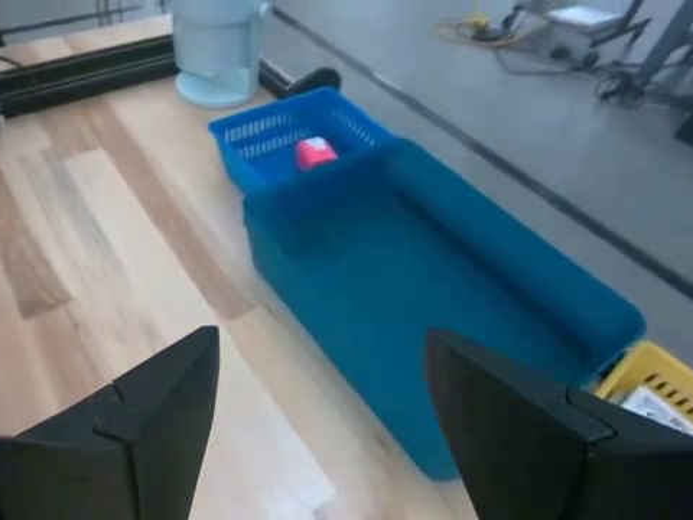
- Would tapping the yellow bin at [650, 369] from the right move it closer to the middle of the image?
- Yes.
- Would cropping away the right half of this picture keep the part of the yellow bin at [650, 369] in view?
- No.
